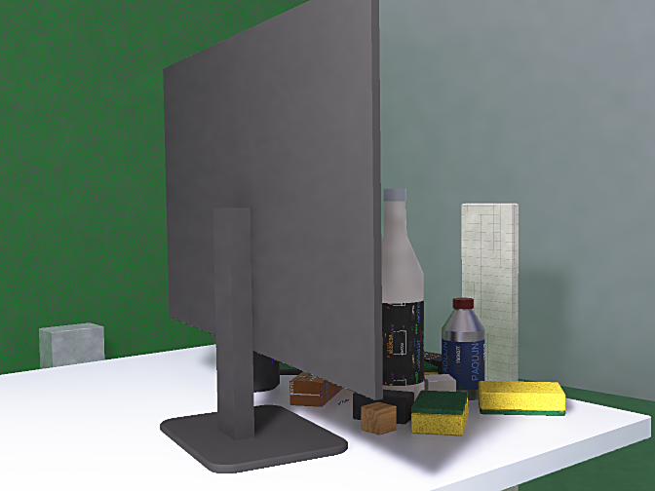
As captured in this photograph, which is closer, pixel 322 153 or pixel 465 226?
pixel 322 153

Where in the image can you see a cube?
(378, 418)

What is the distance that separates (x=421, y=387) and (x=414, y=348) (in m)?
0.057

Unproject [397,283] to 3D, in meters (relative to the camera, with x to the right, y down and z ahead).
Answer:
(0.092, 0.051, 1.101)

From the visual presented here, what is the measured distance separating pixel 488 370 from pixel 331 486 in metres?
1.849

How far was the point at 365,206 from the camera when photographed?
2.437 feet

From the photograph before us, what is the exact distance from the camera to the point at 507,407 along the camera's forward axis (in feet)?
3.630

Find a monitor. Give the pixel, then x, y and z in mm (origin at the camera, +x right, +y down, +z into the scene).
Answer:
[290,226], at (-38, -20, 880)

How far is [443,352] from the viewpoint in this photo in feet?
3.949

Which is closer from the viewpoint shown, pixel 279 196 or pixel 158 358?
pixel 279 196

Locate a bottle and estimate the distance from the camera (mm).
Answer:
(464, 348), 1182 mm

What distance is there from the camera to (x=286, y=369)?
1.376 m

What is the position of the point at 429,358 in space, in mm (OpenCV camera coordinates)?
(158, 176, 1298)

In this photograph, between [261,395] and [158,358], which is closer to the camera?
[261,395]

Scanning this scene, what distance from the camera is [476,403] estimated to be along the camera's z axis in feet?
3.834

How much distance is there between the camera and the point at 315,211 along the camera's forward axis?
829 mm

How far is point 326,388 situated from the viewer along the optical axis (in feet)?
3.869

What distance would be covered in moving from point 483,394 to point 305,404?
246 millimetres

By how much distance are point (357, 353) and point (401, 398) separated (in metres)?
0.324

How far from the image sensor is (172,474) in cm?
88.9
